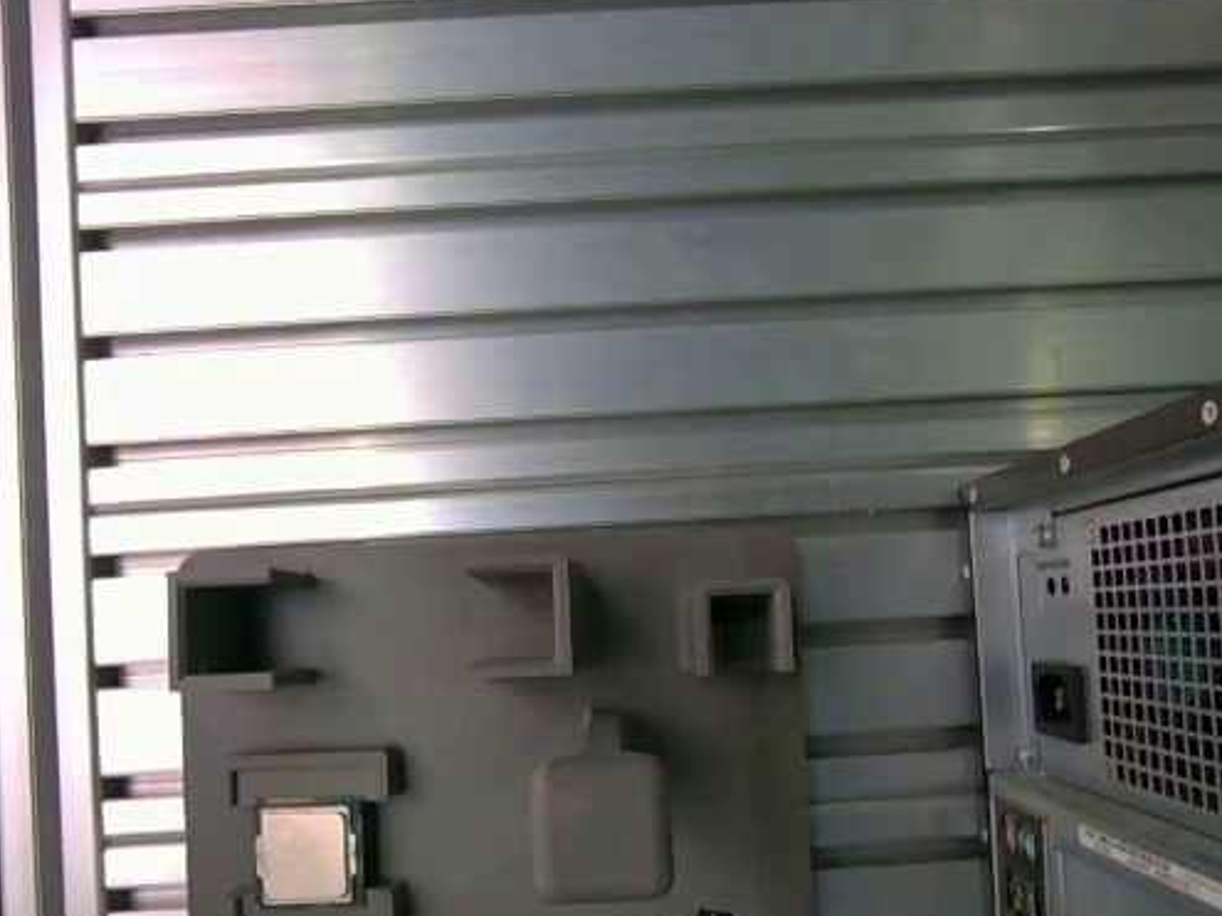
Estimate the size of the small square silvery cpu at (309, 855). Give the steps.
Actual size ≈ 3.4 cm
Edges: (255, 855), (356, 855)
Apparent size = 356 − 255 = 101 px
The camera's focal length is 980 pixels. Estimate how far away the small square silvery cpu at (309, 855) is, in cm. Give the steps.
Distance = focal length × actual size / apparent size = 980 × 3.4 / 101 = 33.0 cm
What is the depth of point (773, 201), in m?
0.36
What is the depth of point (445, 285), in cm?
35.6
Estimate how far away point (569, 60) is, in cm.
35.9
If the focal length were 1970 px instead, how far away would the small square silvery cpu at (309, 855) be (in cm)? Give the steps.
Distance = focal length × actual size / apparent size = 1970 × 3.4 / 101 = 66.3 cm
